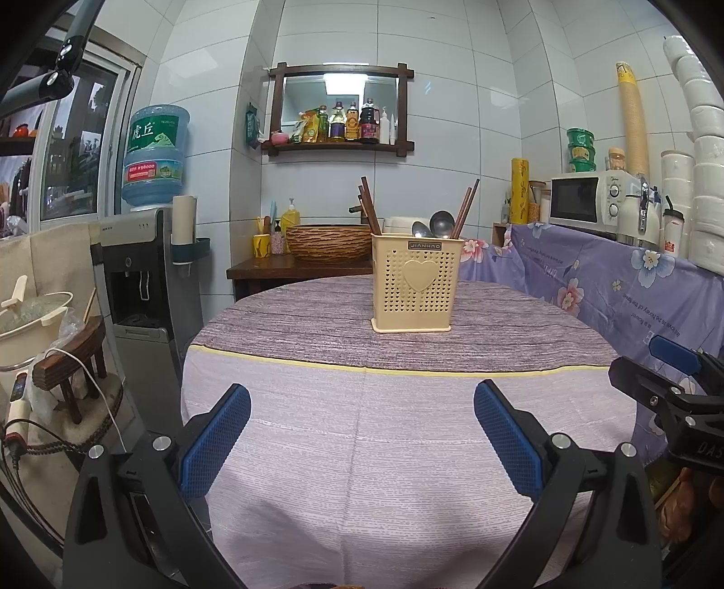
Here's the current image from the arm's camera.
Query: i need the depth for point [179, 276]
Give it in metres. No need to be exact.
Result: Roughly 0.85 metres.
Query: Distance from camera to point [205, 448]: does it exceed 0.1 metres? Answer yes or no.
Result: No.
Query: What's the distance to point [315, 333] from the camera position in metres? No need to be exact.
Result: Roughly 0.44 metres.
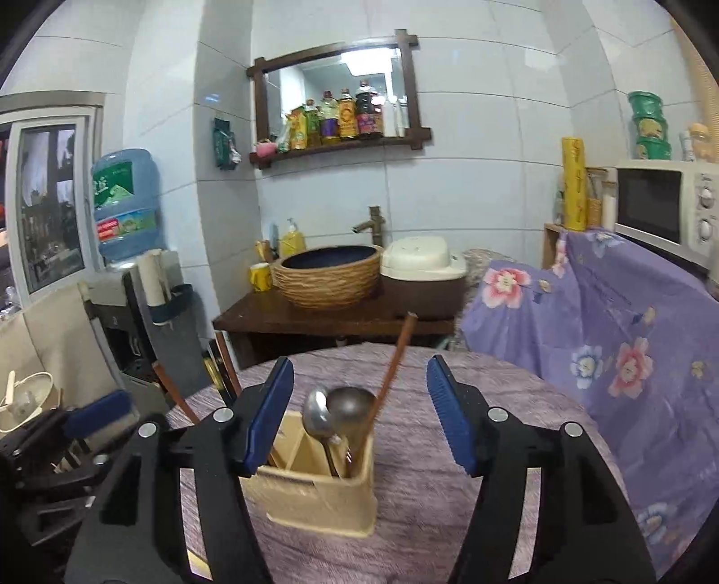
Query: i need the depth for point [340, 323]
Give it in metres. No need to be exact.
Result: Roughly 0.77 metres.
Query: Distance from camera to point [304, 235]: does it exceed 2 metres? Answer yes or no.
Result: No.
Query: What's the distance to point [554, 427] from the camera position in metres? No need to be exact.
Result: Roughly 0.31 metres.
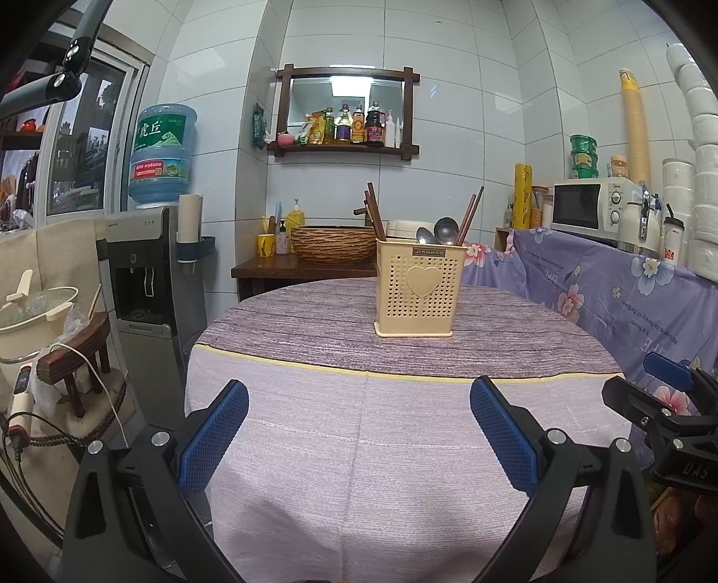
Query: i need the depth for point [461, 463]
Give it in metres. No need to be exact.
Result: Roughly 0.20 metres.
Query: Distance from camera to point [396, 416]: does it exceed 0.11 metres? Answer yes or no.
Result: Yes.
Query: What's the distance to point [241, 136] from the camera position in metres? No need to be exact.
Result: Roughly 0.90 metres.
